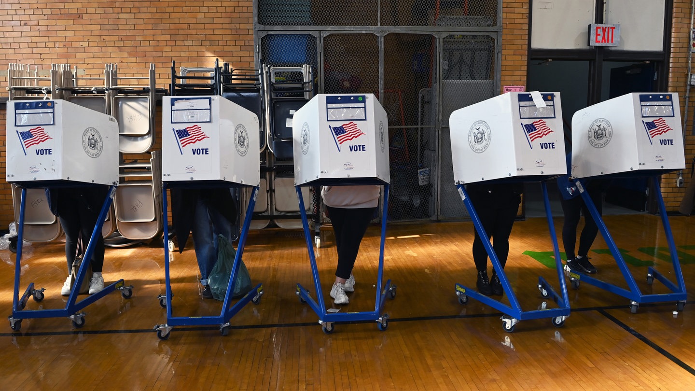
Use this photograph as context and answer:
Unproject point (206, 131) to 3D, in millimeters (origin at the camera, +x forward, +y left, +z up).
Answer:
(2635, 777, 352)

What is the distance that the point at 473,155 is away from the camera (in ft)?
9.70

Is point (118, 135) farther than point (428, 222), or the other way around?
point (428, 222)

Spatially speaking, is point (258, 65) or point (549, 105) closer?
point (549, 105)

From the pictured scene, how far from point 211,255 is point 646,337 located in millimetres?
2800

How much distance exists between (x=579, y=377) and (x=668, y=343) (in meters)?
0.75

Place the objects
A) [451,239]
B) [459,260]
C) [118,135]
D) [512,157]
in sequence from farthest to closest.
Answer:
[451,239] > [459,260] > [118,135] > [512,157]

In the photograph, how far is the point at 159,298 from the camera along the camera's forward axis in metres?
3.42

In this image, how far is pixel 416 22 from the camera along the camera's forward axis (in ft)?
19.8

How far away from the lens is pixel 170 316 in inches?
109

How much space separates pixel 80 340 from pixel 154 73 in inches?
118

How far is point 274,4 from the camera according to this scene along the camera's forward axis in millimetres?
5789

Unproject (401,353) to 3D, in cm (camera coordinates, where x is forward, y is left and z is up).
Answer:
(260, -29, -86)

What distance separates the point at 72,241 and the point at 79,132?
3.28 feet

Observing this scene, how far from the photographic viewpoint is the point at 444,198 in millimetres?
6344

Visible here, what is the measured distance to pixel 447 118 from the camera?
6.19 m

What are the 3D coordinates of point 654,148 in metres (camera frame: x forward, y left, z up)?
(2.97, -1.90, 0.29)

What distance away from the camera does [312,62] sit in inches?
232

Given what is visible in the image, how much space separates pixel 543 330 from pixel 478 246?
0.74m

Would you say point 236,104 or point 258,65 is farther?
point 258,65

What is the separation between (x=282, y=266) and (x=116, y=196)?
207cm

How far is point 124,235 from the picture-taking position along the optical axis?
5094 millimetres

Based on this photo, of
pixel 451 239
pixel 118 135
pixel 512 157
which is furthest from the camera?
pixel 451 239
